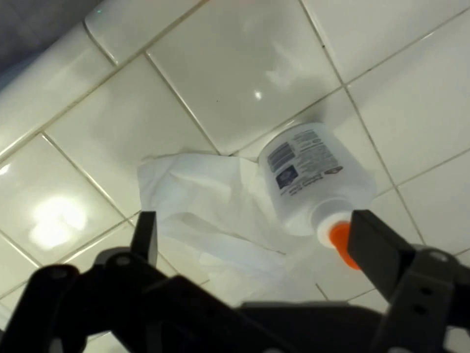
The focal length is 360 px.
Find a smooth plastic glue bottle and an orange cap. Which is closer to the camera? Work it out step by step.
Smooth plastic glue bottle: pixel (320, 183), depth ≈ 23.6 cm
Orange cap: pixel (340, 231), depth ≈ 21.4 cm
Depths: 21.4 < 23.6
Closer to the camera: orange cap
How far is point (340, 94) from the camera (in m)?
0.290
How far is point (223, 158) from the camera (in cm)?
31.9
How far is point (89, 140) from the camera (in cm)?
31.4
